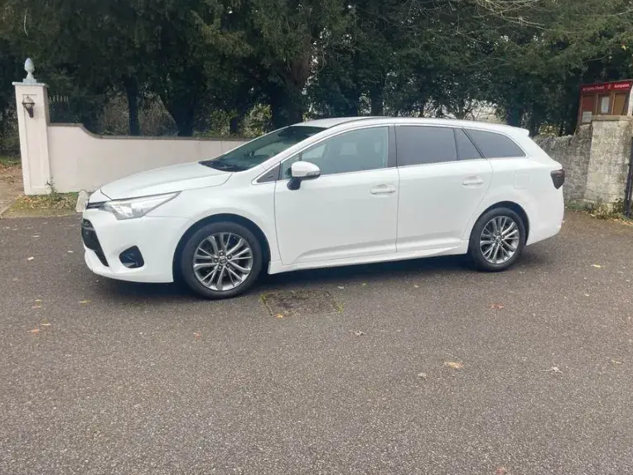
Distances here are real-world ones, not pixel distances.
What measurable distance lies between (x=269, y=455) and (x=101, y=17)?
8944 mm

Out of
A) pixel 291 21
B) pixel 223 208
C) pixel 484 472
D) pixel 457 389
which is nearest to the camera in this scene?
pixel 484 472

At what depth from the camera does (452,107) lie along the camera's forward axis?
13.9 metres

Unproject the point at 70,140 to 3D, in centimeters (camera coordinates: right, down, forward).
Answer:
(-457, -181, 1121)

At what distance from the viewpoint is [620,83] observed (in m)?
11.4

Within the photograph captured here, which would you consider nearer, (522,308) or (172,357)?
(172,357)

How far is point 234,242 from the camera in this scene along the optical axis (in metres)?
5.47

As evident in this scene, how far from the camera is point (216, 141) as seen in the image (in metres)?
11.9

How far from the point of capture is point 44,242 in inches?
304

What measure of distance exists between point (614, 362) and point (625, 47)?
31.9ft

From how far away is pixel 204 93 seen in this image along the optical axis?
47.1 feet

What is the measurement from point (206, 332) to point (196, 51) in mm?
7038

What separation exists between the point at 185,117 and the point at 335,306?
11.3m

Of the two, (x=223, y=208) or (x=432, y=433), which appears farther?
(x=223, y=208)

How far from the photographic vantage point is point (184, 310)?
523cm

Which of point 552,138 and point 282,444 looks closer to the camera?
point 282,444

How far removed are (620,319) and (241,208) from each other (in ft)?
11.5

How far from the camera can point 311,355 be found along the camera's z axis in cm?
437

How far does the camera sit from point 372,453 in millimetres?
3162

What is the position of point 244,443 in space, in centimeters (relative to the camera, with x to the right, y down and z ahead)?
(-39, 111, 323)

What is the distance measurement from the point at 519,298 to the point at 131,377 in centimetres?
368

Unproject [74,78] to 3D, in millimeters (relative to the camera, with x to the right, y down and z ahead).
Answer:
(-5269, -3480, 13144)

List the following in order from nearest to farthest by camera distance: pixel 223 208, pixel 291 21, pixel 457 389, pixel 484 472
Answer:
pixel 484 472 < pixel 457 389 < pixel 223 208 < pixel 291 21
